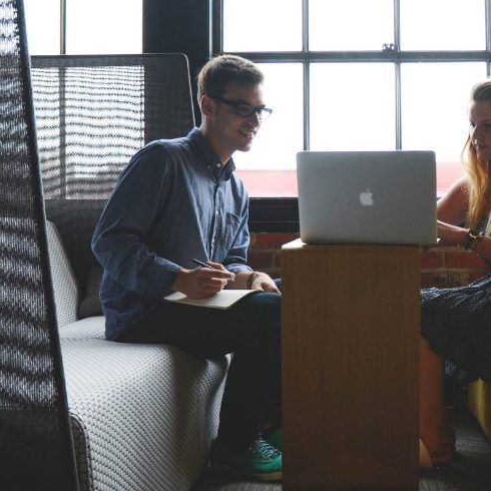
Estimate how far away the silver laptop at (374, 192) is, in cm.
175.5
